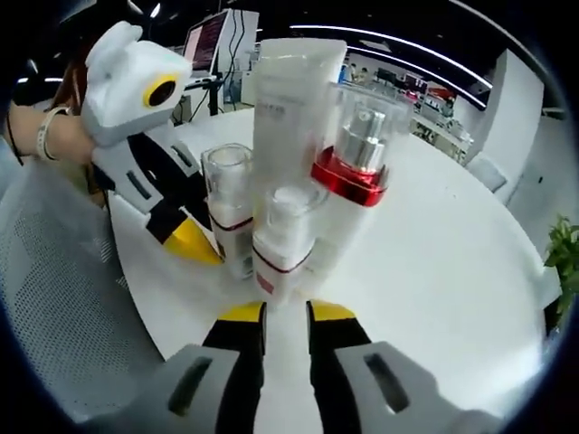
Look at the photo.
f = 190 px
<question>What's the camera's distance to pixel (374,180)?</question>
<answer>Looking through the camera, pixel (374,180) is about 3.2 inches away.</answer>
<question>Identify whichever of pixel (151,101) and pixel (412,291) lies farther from the camera.</question>
<answer>Of the two, pixel (151,101) and pixel (412,291), the farther is pixel (412,291).</answer>
<question>How far away from the viewer does pixel (308,155) sit?</question>
<answer>From the viewpoint of this photo, pixel (308,155) is 4.0 inches away.</answer>
<question>Find the depth of pixel (284,284).</question>
<answer>Pixel (284,284) sits 4.3 inches from the camera.</answer>
<question>how far apart pixel (308,155) and pixel (151,101)</question>
<answer>The distance separating pixel (308,155) and pixel (151,101) is roughly 4.4 inches.</answer>
